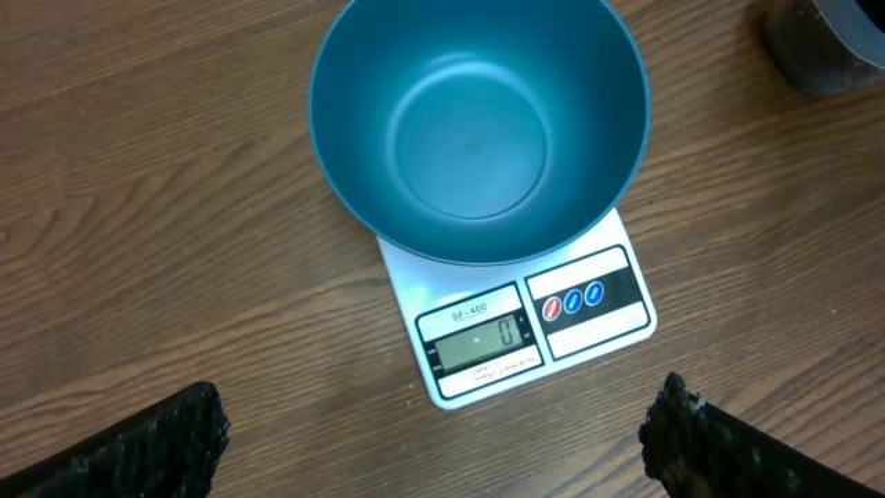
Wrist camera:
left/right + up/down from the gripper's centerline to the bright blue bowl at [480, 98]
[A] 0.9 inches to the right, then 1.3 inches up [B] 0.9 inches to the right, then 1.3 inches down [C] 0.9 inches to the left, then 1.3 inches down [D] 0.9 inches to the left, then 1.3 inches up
[A] 0.9 inches to the right, then 1.3 inches up
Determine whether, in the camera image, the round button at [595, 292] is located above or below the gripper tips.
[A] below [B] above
[B] above
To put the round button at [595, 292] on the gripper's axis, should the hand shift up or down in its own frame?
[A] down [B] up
[A] down
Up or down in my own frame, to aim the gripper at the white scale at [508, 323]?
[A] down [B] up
[A] down
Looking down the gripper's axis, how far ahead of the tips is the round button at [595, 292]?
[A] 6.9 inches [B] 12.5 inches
[A] 6.9 inches
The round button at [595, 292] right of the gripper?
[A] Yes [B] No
[A] Yes
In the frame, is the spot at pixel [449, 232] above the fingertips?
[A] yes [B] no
[A] yes
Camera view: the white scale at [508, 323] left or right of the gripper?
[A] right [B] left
[A] right
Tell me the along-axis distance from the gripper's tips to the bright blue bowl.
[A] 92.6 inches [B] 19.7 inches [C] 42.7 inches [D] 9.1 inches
[D] 9.1 inches
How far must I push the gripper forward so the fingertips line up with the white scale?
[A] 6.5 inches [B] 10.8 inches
[A] 6.5 inches
